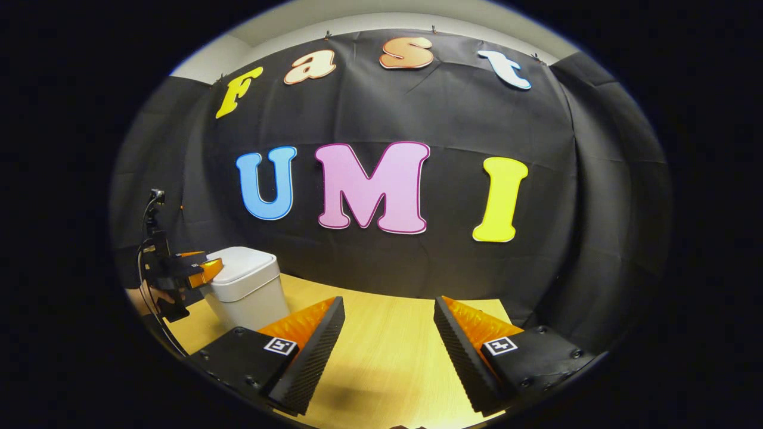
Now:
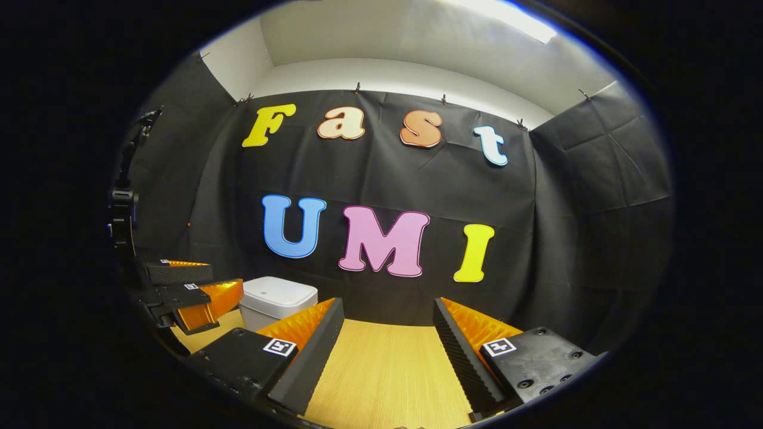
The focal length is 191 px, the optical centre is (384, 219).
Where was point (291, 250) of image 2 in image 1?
[269, 211]
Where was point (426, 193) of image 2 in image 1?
[422, 118]
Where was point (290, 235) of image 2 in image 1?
[266, 193]
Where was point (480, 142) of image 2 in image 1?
[488, 63]
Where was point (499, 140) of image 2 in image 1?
[515, 66]
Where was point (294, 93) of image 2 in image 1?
[262, 58]
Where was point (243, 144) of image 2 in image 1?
[216, 116]
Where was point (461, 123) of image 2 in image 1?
[460, 46]
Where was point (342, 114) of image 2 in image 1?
[310, 59]
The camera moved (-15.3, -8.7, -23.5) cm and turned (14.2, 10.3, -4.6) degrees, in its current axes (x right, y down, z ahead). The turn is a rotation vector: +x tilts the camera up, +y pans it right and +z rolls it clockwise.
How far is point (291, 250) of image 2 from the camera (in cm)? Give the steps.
Same point in image 1: (269, 211)
Lens distortion: too large to triangulate
Depth by eye ≈ 82.4 cm
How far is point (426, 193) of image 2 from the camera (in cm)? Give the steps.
Same point in image 1: (422, 118)
Lens distortion: too large to triangulate
Depth by eye ≈ 85.5 cm
